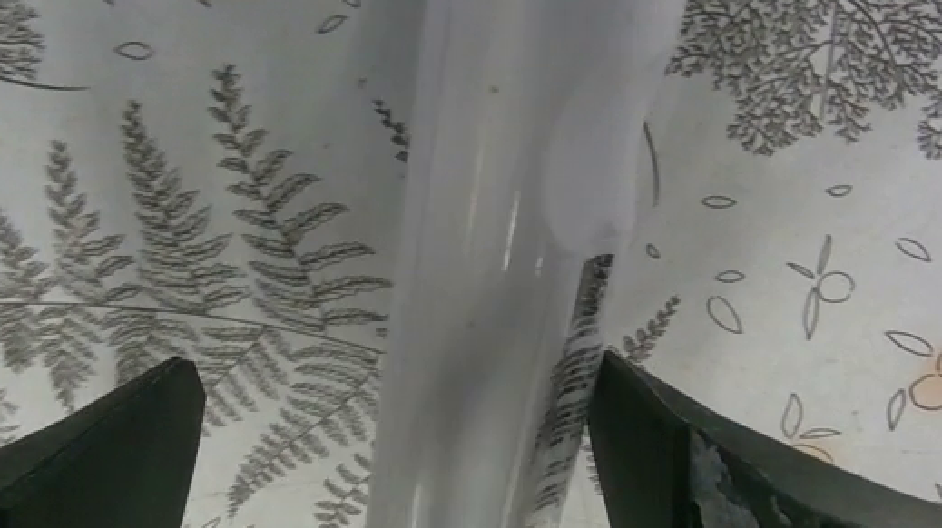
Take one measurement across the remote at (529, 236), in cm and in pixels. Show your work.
True size ≈ 3.9 cm
Endpoints: (403, 218), (620, 249)
Apparent size = √((620 - 403)² + (249 - 218)²) = 219 px
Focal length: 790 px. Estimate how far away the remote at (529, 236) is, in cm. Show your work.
Distance = focal length × true size / apparent size = 790 × 3.9 / 219 = 14.1 cm
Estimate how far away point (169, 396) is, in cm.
12.9
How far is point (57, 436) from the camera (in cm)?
10.2
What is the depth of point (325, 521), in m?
0.182
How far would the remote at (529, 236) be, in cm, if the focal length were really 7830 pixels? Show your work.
Distance = focal length × true size / apparent size = 7830 × 3.9 / 219 = 139.4 cm
